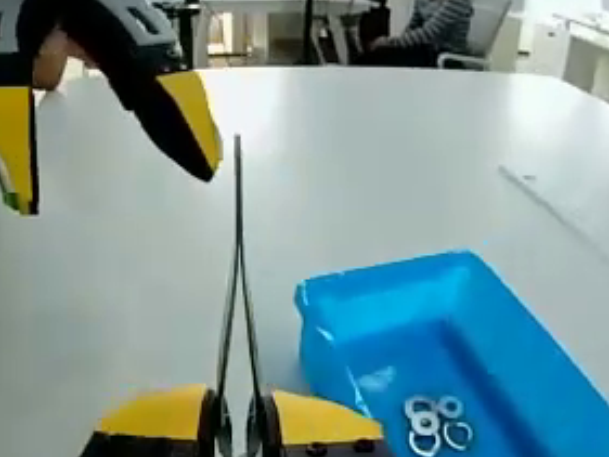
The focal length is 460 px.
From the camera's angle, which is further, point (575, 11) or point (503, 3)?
point (575, 11)

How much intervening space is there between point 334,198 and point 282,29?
2699 millimetres

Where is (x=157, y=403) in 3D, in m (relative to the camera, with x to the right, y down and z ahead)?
(-0.033, 0.042, 0.097)

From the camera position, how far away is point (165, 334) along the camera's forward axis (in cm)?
26.9

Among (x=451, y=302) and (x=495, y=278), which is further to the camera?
(x=451, y=302)

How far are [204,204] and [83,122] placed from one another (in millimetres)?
274

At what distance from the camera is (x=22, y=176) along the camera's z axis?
13.6cm

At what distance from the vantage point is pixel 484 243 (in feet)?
1.252

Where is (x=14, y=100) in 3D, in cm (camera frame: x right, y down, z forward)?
(-10.5, -4.5, 13.8)

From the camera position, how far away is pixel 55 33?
0.193 meters

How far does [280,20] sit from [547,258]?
2791mm

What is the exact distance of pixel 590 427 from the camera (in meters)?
0.180

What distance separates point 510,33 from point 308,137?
13.152ft

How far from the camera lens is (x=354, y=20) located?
230.7 centimetres

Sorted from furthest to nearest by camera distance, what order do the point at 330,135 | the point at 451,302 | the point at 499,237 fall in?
the point at 330,135 → the point at 499,237 → the point at 451,302

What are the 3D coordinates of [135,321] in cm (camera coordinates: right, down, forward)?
(-10.6, 6.1, 27.4)

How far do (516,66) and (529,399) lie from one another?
4.403 metres

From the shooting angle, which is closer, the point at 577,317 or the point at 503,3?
the point at 577,317

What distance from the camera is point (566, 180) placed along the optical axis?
1.653 ft

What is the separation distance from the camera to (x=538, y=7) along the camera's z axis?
167.40 inches

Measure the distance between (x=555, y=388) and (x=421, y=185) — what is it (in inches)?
11.40

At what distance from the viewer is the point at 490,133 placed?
615mm

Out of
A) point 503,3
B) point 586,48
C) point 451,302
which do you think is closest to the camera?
point 451,302
